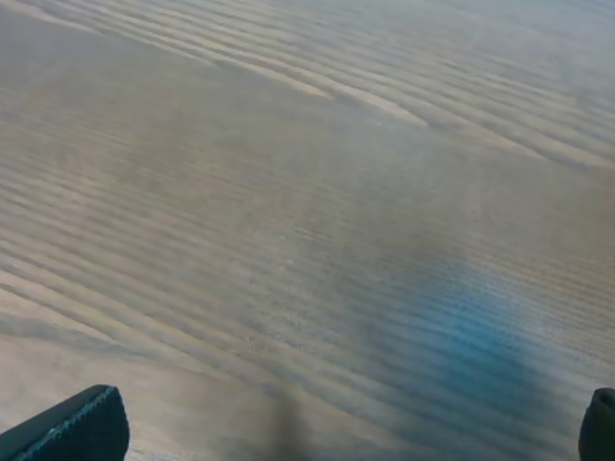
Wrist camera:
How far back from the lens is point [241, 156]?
Approx. 0.275 meters
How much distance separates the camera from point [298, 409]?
Approx. 0.197 meters
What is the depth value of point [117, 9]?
Approx. 0.349 meters
